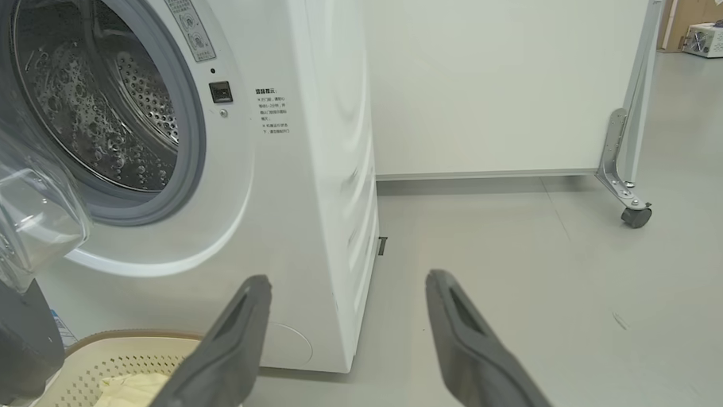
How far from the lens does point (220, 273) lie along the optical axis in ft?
1.739

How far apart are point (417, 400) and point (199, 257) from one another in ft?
1.258

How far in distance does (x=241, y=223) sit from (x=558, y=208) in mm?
847

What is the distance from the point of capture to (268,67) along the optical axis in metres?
0.382

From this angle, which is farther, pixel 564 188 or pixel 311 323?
pixel 564 188

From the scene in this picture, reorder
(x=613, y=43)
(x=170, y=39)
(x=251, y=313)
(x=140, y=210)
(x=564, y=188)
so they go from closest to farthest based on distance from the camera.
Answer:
(x=251, y=313)
(x=170, y=39)
(x=140, y=210)
(x=613, y=43)
(x=564, y=188)

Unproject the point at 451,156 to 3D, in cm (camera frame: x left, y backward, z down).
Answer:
(-23.7, -107.3, -12.4)

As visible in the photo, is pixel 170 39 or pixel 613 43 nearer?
pixel 170 39

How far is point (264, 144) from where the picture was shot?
16.64 inches

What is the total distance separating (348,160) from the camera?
22.87 inches

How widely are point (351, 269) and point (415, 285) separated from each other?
250 mm

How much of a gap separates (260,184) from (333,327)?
233 millimetres

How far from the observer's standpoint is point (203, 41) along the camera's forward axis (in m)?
0.396

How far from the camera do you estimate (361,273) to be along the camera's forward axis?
2.304ft

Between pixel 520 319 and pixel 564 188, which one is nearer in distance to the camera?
pixel 520 319

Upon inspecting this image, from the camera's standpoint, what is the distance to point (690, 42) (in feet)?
7.753

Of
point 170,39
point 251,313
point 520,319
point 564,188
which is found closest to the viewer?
point 251,313

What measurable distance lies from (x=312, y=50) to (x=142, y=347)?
50.1 cm

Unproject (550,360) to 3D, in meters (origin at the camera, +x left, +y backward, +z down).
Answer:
(-0.303, -0.625, 0.252)

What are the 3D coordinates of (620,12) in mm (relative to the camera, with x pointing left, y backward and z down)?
(-556, -887, -412)

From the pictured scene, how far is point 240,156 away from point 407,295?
47.2cm

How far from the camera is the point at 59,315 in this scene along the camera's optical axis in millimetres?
644

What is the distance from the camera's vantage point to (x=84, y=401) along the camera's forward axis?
0.548m
